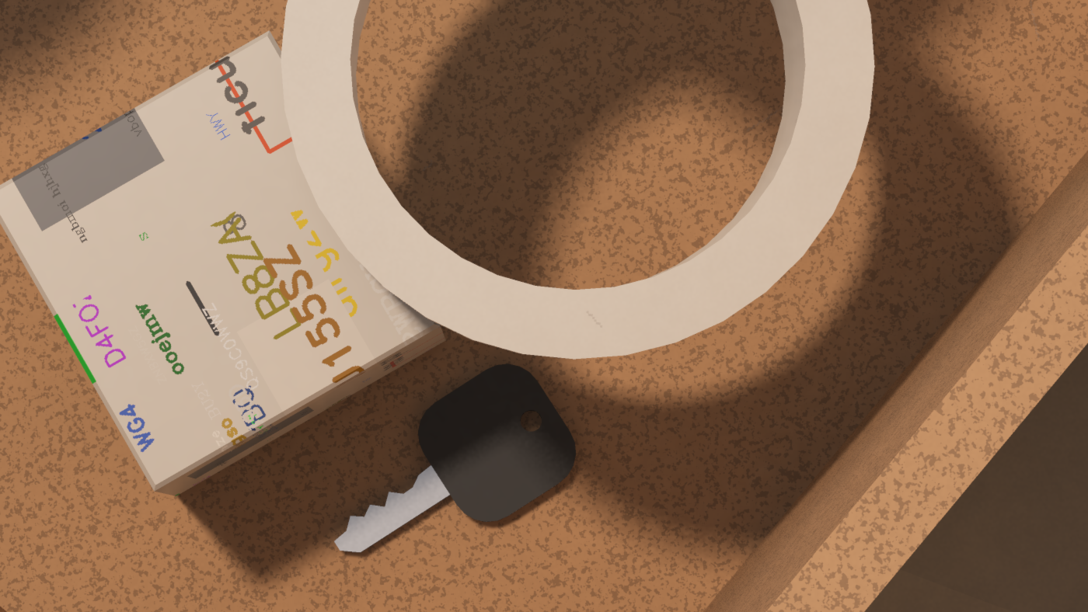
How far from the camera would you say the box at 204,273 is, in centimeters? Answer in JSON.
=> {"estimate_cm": 84.8}
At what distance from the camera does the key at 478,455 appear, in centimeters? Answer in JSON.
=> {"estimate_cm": 89.6}
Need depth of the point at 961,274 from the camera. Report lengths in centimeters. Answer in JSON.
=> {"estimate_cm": 90.2}
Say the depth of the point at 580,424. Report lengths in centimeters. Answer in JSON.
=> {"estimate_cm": 90.0}
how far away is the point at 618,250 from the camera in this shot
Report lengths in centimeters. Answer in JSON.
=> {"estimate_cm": 90.2}
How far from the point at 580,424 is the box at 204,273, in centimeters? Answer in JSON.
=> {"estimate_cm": 8.9}
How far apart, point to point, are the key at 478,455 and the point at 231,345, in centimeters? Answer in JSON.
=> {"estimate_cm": 6.8}
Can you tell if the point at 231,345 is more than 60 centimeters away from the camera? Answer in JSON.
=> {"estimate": true}
